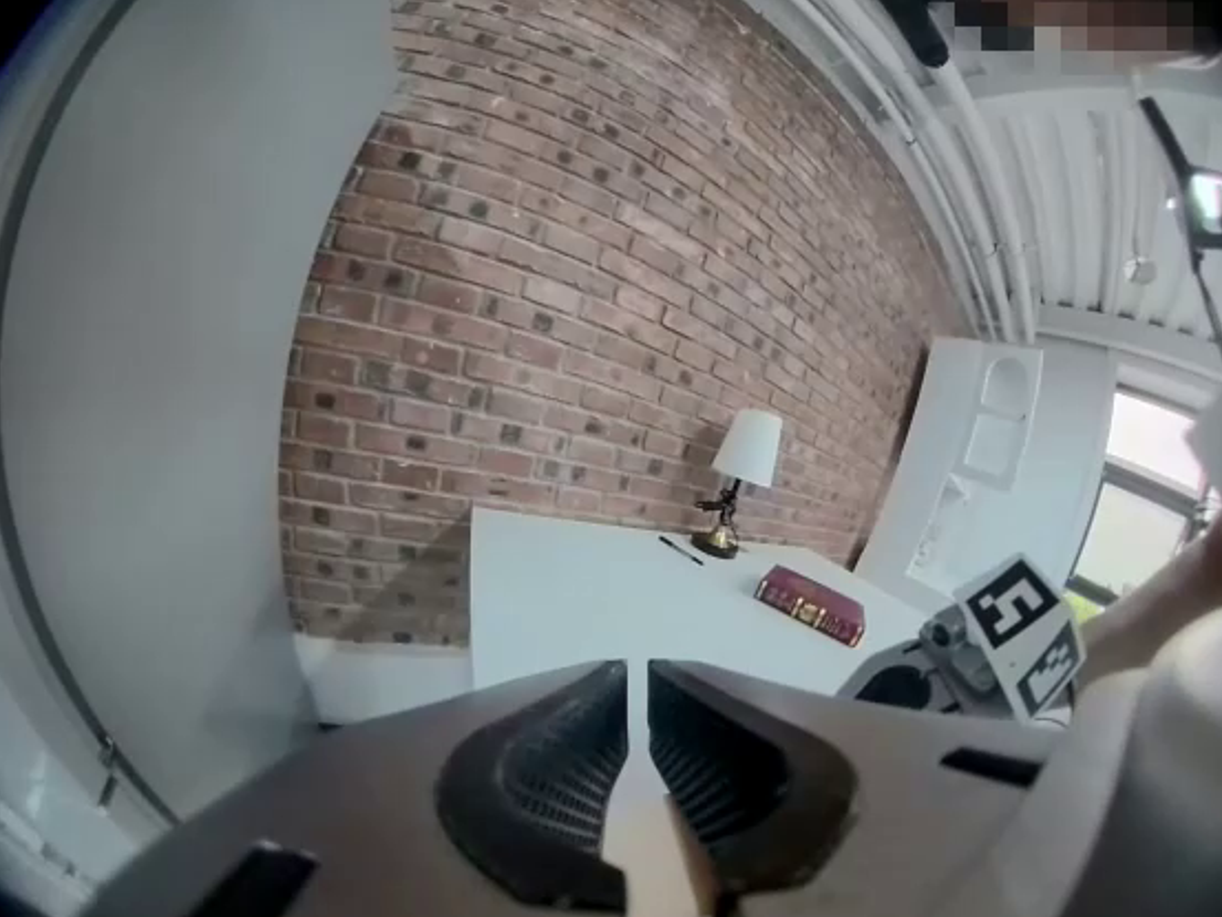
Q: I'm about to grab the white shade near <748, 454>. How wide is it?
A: 13.0cm
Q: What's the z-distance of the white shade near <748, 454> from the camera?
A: 76.4cm
